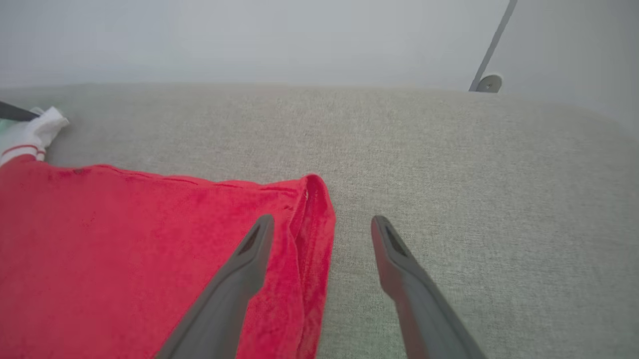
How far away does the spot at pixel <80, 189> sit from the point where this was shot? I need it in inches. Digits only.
8.0
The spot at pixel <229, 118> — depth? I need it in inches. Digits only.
10.0
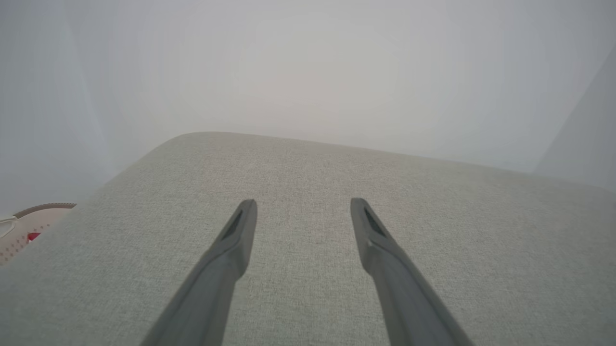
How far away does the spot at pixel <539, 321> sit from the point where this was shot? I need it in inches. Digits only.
7.7
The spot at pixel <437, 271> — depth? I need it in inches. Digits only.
9.0
